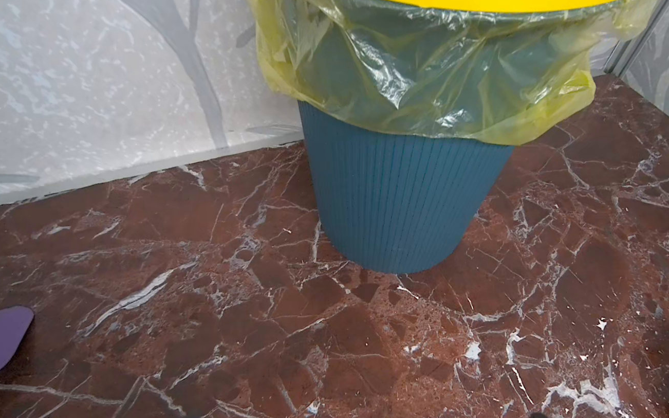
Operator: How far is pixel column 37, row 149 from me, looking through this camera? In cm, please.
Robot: Close to 49.8cm.
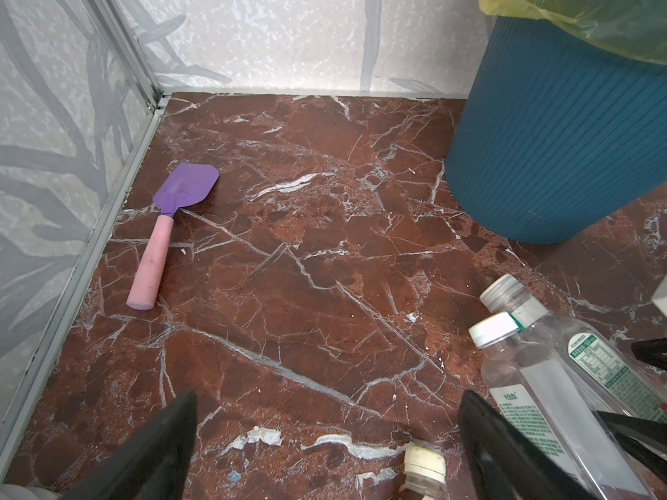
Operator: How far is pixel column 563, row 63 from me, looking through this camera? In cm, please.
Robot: Close to 20.7cm.
